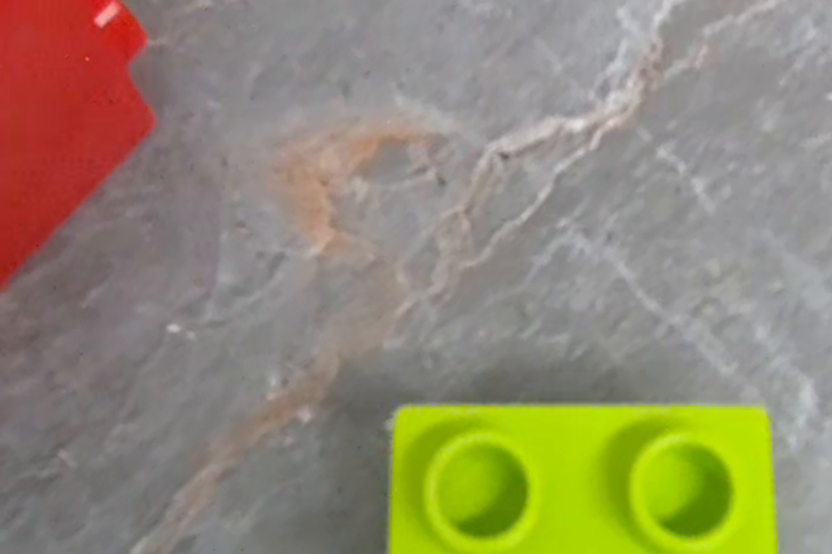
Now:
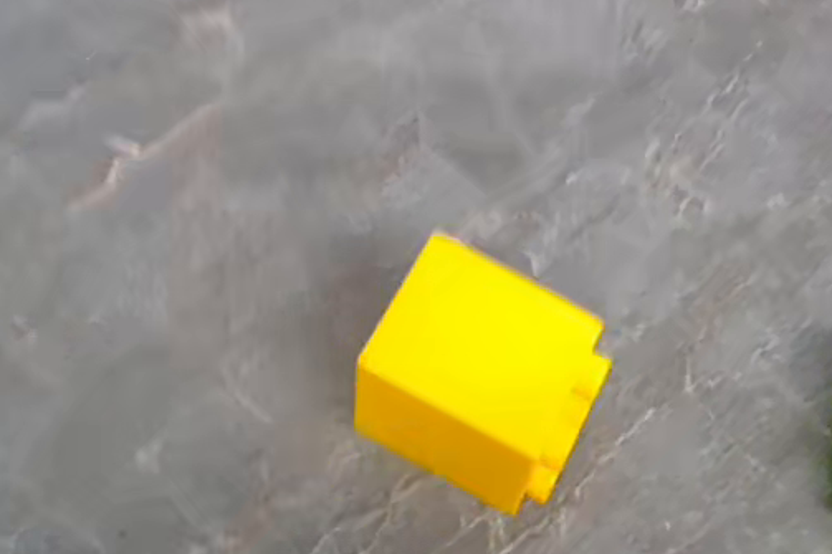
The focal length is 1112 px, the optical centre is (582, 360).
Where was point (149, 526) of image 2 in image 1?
out of view
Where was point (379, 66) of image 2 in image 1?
out of view
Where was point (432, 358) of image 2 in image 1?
out of view
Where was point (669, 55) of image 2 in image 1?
out of view
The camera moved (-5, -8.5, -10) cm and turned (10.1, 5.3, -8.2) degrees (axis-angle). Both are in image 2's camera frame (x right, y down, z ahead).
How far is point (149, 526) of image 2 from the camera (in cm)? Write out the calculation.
Match in image 1: out of view, so can't triangulate
Depth by eye ≈ 22.0 cm
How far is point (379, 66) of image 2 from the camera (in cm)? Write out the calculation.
Match in image 1: out of view, so can't triangulate
Depth by eye ≈ 27.7 cm
